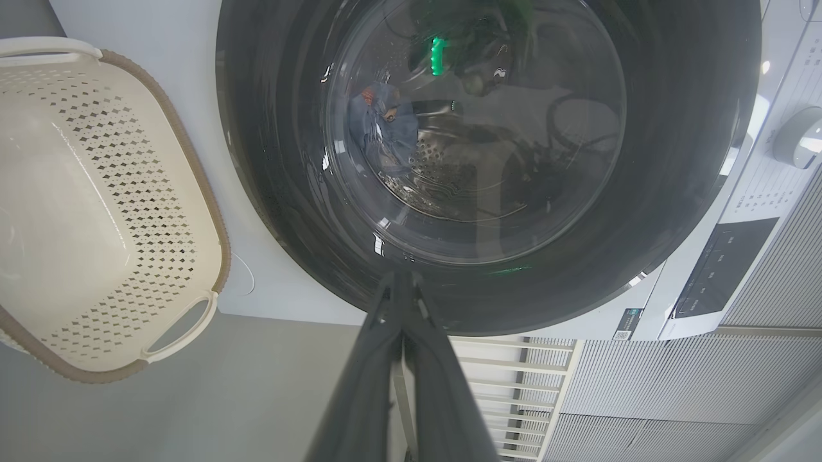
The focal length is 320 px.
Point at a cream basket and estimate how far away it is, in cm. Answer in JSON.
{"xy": [115, 254], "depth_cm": 40.1}
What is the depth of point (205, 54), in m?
0.311
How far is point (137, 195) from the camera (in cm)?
39.2
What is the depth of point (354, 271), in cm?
38.6
